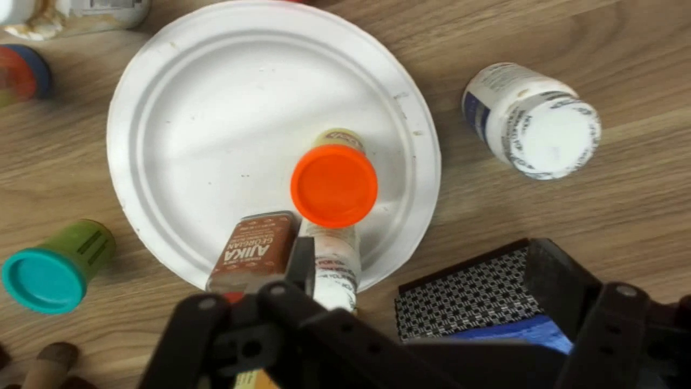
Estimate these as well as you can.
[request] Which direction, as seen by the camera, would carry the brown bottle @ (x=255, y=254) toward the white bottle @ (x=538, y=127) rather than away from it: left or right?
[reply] Right.
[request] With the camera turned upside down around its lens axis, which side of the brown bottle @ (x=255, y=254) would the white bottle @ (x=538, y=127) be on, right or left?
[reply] Left.
